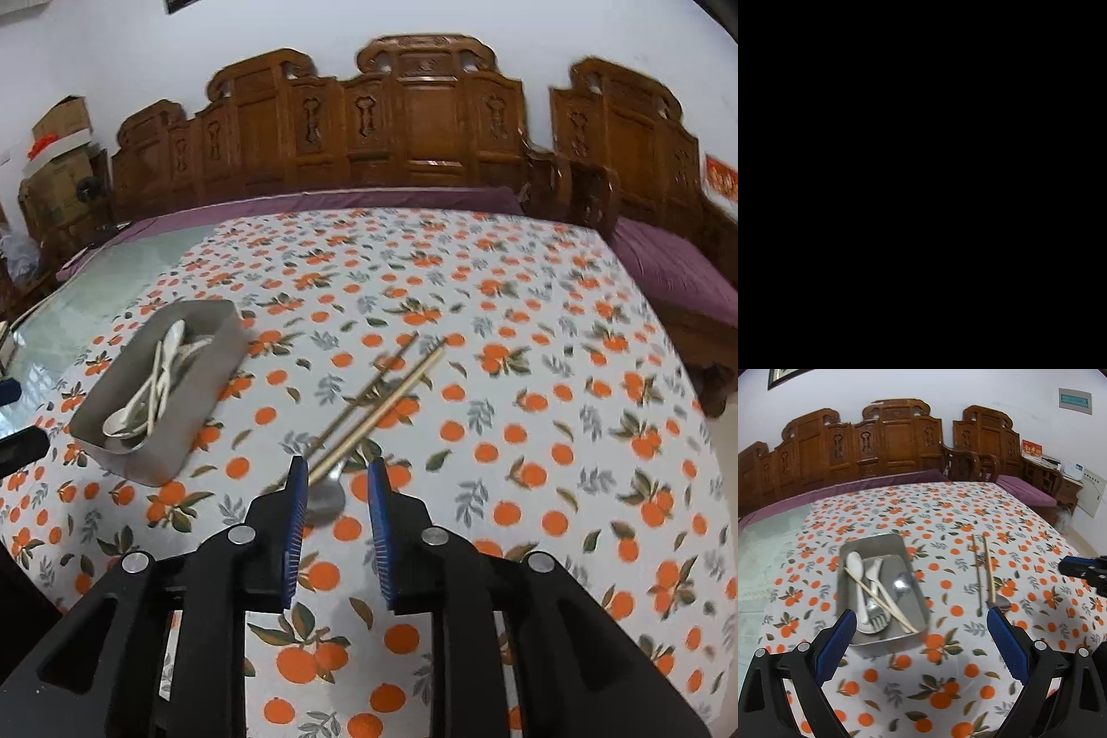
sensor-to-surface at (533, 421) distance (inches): 11.0
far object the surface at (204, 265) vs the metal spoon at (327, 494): surface at (204, 265)
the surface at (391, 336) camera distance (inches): 14.6
